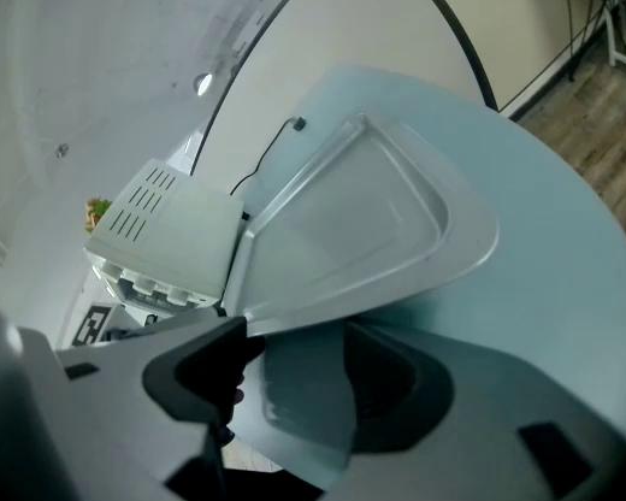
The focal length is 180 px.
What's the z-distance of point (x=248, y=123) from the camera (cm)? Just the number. 55.1
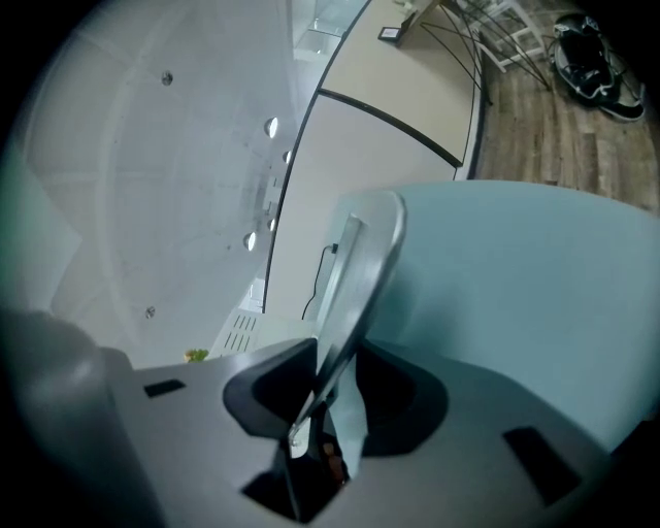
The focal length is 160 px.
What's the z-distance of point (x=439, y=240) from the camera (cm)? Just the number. 13.5
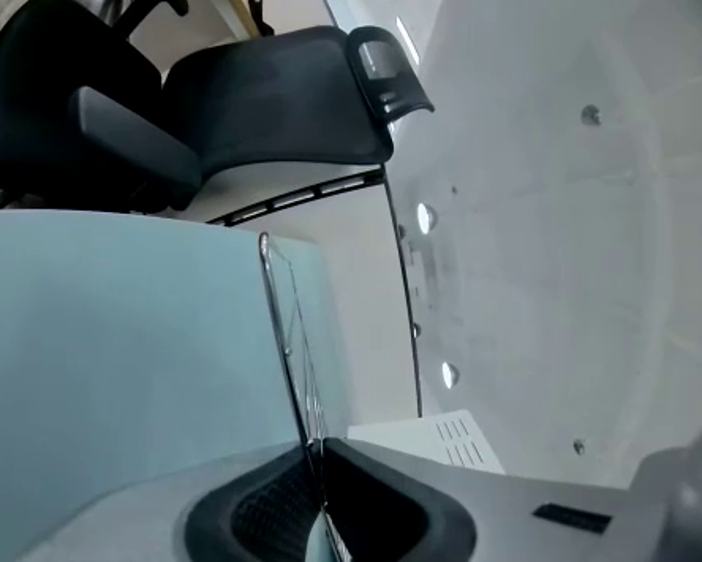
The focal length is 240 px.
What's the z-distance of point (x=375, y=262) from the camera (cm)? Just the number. 74.8
